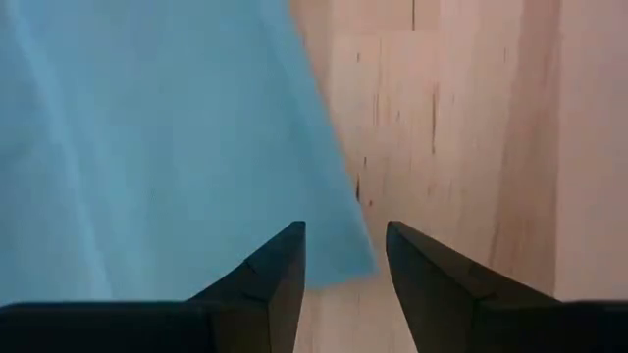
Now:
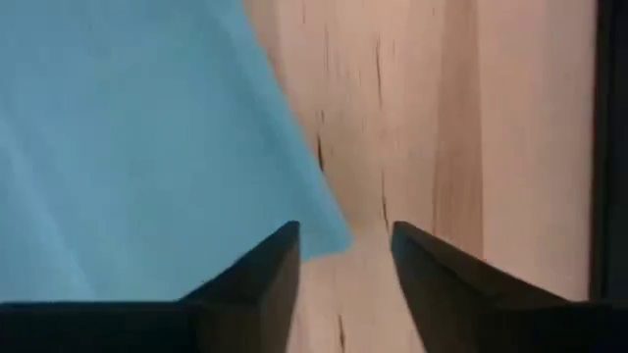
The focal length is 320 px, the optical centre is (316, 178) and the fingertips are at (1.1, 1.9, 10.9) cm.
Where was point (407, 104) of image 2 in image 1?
[464, 157]
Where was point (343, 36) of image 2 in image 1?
[398, 82]
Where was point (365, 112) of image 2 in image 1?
[414, 159]
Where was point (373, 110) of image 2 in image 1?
[424, 157]
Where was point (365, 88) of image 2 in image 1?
[416, 137]
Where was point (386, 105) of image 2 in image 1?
[438, 154]
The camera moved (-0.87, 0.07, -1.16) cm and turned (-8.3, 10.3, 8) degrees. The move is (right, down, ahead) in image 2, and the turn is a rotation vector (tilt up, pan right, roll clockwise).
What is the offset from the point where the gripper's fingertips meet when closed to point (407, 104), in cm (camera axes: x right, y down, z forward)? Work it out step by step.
In image 1: (464, 157)
Lens distortion: small
Without the rotation = (464, 157) rotated by (8.3, -10.3, -8) degrees = (394, 97)
Shift in x = 394 - 407 = -13 px
Pixels from centre = 394 - 316 = 78 px
Depth = (focal length × move right - pixels from centre × move ahead) / shift = (320 × (-0.87) - 78 × (-1.16)) / (-13) = (-278.4 - (-90.48)) / (-13) = -187.92 / (-13) = 14.5 cm
Right of the camera = (x - centre x) × depth / focal length = (407 - 316) × 14.5 / 320 = 4.1 cm
Down from the camera = (y - centre y) × depth / focal length = (104 - 178) × 14.5 / 320 = -3.4 cm
Offset = (right, down, depth) - fingertips = (4.1, -3.4, 14.5) - (1.1, 1.9, 10.9) = (3.0, -5.3, 3.6) cm
If I closed now, would that point be between the fingertips? no
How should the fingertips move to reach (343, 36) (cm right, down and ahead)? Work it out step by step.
In image 1: (398, 82)
Lens distortion: small
Without the rotation = (398, 82) rotated by (8.3, -10.3, -8) degrees = (324, 25)
Shift in x = 324 - 343 = -19 px
Pixels from centre = 324 - 316 = 8 px
Depth = (focal length × move right - pixels from centre × move ahead) / shift = (320 × (-0.87) - 8 × (-1.16)) / (-19) = (-278.4 - (-9.28)) / (-19) = -269.12 / (-19) = 14.2 cm
Right of the camera = (x - centre x) × depth / focal length = (343 - 316) × 14.2 / 320 = 1.2 cm
Down from the camera = (y - centre y) × depth / focal length = (36 - 178) × 14.2 / 320 = -6.3 cm
Offset = (right, down, depth) - fingertips = (1.2, -6.3, 14.2) - (1.1, 1.9, 10.9) = (0.1, -8.2, 3.3) cm
If I closed now, would that point be between the fingertips? no
